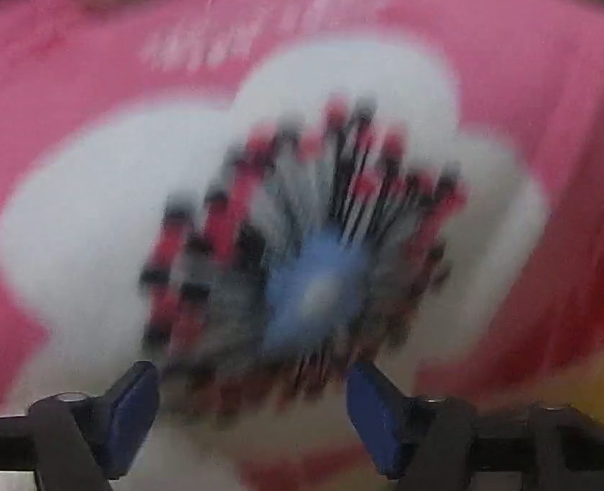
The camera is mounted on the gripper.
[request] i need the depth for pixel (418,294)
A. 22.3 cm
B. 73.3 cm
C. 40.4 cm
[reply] A. 22.3 cm
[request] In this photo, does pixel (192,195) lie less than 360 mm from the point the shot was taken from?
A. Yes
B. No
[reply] A. Yes
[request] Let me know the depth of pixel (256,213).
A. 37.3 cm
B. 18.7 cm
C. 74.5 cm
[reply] B. 18.7 cm
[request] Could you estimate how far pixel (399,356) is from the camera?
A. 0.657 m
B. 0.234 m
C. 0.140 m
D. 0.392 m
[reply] B. 0.234 m
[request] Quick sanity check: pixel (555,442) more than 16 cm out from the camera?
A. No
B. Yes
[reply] A. No
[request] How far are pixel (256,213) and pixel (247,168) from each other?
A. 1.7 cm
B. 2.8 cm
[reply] A. 1.7 cm
